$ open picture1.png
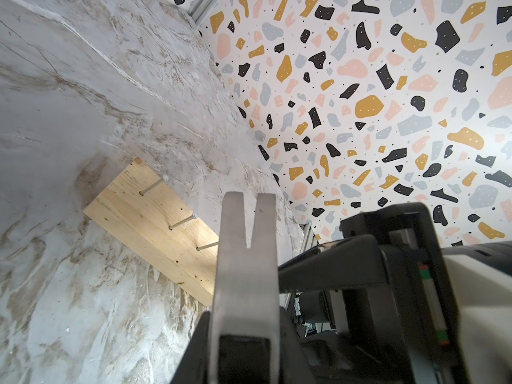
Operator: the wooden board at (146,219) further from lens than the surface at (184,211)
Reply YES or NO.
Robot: NO
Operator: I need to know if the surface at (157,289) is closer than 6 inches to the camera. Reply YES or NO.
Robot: NO
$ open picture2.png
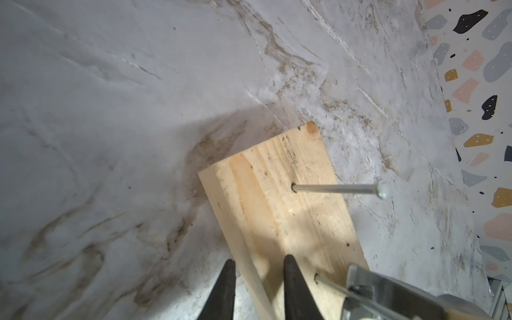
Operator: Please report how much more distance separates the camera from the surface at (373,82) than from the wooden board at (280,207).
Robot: ~5.5 inches
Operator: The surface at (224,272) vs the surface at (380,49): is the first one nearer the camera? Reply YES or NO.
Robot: YES
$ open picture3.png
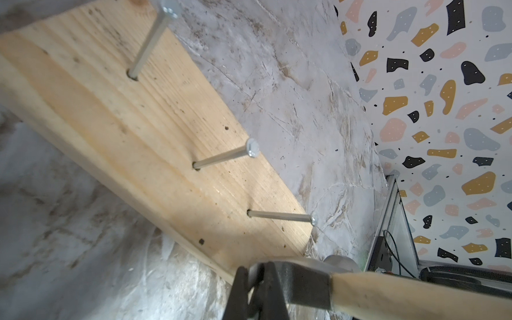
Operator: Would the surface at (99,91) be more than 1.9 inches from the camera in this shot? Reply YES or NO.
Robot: YES
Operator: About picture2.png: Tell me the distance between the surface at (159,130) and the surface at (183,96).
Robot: ~1.1 inches
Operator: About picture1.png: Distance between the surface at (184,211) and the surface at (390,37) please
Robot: ~24.6 inches
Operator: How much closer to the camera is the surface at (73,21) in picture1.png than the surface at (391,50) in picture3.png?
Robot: 6.9 inches
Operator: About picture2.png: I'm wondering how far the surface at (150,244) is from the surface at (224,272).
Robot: ~1.9 inches
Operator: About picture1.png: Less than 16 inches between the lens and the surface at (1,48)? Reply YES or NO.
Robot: YES
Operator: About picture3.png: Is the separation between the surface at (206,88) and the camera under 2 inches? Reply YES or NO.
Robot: NO
